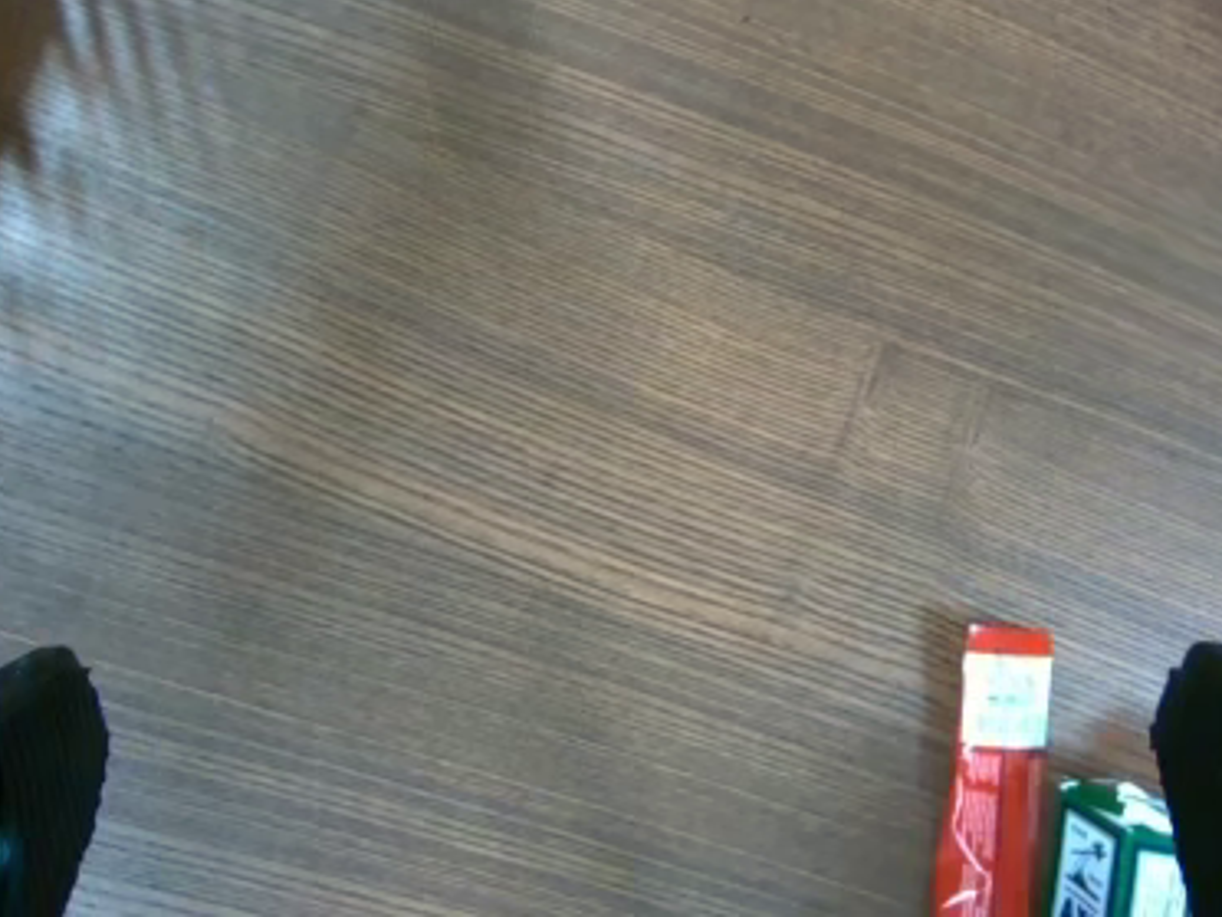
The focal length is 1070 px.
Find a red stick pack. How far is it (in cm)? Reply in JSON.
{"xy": [996, 797], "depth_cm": 29.9}
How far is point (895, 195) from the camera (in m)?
0.325
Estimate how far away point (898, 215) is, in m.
0.324
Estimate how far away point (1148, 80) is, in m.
0.346
